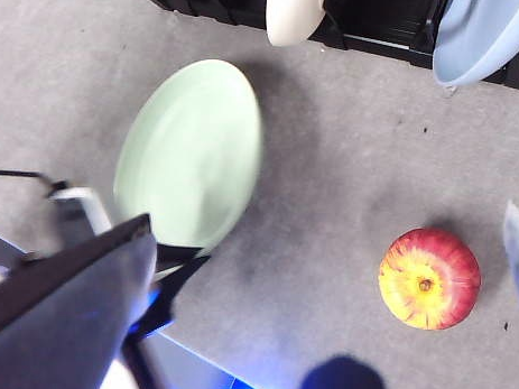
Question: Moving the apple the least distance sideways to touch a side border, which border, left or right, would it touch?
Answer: right

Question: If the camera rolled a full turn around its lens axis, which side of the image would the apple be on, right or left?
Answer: right

